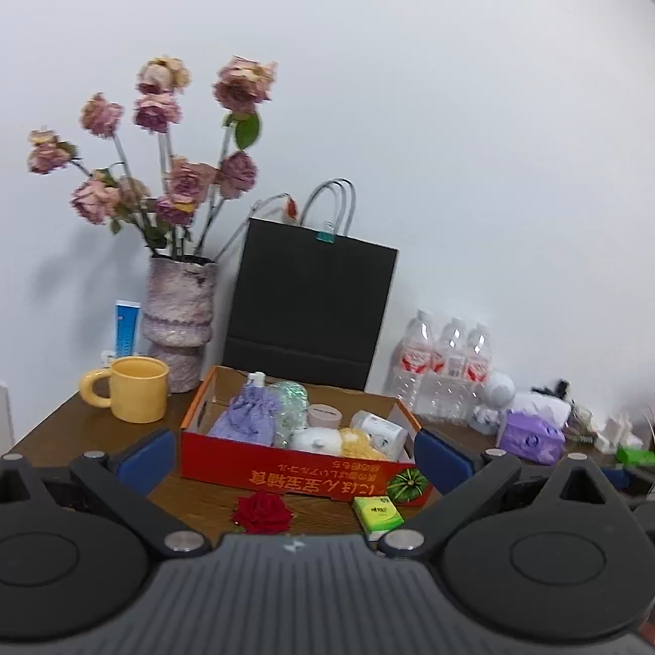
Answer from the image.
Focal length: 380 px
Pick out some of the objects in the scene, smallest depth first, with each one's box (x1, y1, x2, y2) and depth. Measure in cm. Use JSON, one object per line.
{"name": "dried pink rose", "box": [214, 56, 276, 114], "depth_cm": 35.6}
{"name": "red flower", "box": [232, 490, 293, 535], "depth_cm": 36.3}
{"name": "dried pink rose", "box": [135, 92, 181, 133], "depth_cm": 39.1}
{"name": "green yellow small box", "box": [353, 496, 404, 541], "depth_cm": 39.5}
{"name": "dried pink rose", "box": [137, 56, 191, 94], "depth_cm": 40.5}
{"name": "red cardboard box", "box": [180, 366, 432, 506], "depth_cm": 41.7}
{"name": "dried pink rose", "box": [80, 93, 123, 138], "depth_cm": 43.0}
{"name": "dried pink rose", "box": [71, 173, 120, 225], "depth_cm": 43.5}
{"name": "dried pink rose", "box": [168, 157, 217, 207], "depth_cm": 47.1}
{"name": "dried pink rose", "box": [156, 194, 194, 227], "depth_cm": 48.7}
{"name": "purple cloth pouch", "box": [209, 383, 282, 446], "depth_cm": 49.4}
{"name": "dried pink rose", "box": [219, 151, 257, 199], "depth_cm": 50.4}
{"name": "yellow mug", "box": [79, 356, 169, 423], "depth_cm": 51.0}
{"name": "dried pink rose", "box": [117, 176, 150, 211], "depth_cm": 54.8}
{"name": "ceramic vase", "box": [141, 256, 217, 392], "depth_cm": 60.4}
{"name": "black paper bag", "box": [223, 219, 398, 390], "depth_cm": 61.2}
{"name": "purple tissue pack", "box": [497, 412, 565, 465], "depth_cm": 62.3}
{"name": "blue white tube", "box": [115, 300, 141, 358], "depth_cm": 63.1}
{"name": "clear plastic bottle", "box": [391, 309, 433, 410], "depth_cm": 70.6}
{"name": "clear plastic bottle", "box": [465, 323, 492, 383], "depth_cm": 71.6}

